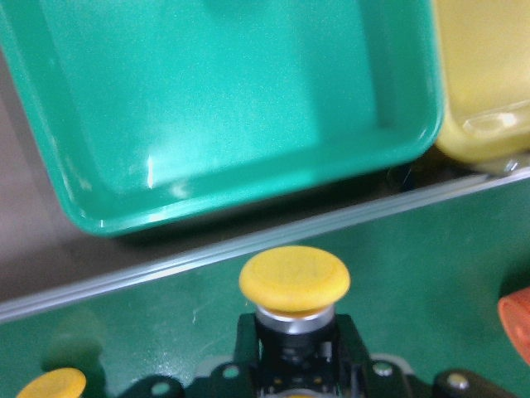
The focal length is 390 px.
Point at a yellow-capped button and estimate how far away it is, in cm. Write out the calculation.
Pixel: (291, 279)
Edge pixels: (239, 281), (349, 281)
Span in the image = 349 - 239 = 110 px
True span ≈ 4.1 cm
Depth = focal length × true span / span in the image = 390 × 4.1 / 110 = 14.5 cm
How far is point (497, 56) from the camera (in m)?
0.259
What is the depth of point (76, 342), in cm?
22.4
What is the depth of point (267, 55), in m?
0.251
